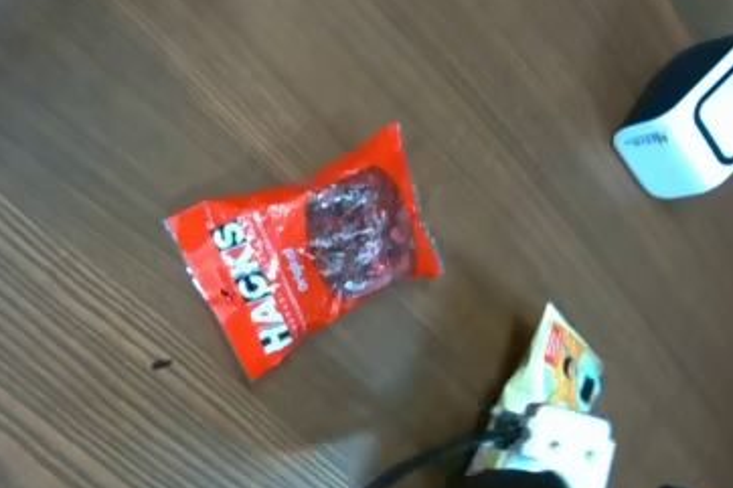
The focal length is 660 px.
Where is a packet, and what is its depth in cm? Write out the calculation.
Position in the image: (296, 248)
Opposite edges: (207, 300), (416, 195)
Apparent size = sqrt((416 - 207)^2 + (300 - 195)^2) = 234 px
True size ≈ 15.5 cm
Depth = focal length * true size / apparent size = 660 * 15.5 / 234 = 43.7 cm
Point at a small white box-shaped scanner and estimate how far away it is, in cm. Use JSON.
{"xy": [717, 100], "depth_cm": 51.8}
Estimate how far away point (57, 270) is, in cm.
37.9
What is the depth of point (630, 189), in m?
0.583
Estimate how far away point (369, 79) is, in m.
0.458
